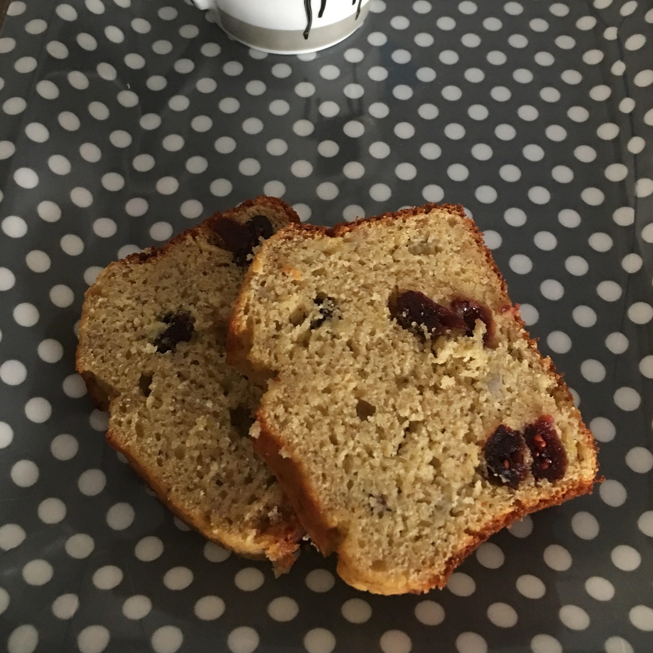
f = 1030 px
Q: Depth of the slice of banana bread at (x=403, y=393) from the viewer? No need to be exact. Answer in a sentence.
A: The distance between the lens and the slice of banana bread at (x=403, y=393) is 0.25 meters.
Q: the depth at the dried cranberry in cake at (x=439, y=315)? No need to be exact. Answer in a sentence.
A: Looking through the camera, the dried cranberry in cake at (x=439, y=315) is about 0.26 meters away.
Q: what is distance of the surface at (x=51, y=412) to the camera
No need to be exact. Answer in a sentence.
A: The depth of the surface at (x=51, y=412) is 0.26 meters.
